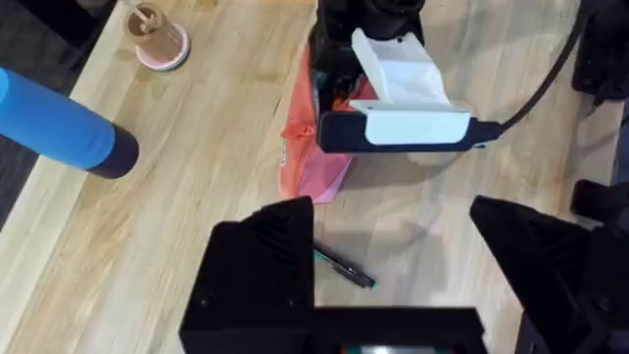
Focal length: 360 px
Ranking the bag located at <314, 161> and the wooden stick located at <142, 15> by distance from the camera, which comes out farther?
My answer is the wooden stick.
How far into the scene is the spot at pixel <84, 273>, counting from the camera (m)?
Estimated at 0.485m.
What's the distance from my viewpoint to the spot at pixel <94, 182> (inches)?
Looks like 20.2in.
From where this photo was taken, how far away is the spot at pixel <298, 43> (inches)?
The camera is 21.2in from the spot at pixel <298, 43>.
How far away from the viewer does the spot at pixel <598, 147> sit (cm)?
46.6cm, roughly.
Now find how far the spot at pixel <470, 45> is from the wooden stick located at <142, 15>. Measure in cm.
It comes to 46.1cm.
